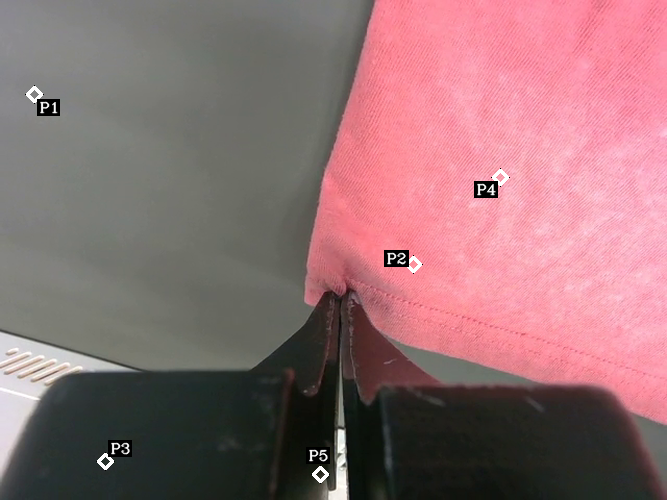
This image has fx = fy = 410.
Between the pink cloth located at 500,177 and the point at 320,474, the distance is 0.089 m.
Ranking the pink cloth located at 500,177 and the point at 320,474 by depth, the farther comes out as the pink cloth located at 500,177.
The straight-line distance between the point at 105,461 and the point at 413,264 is 0.114 m.
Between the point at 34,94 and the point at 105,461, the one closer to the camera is the point at 105,461.
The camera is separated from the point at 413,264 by 0.136 m.
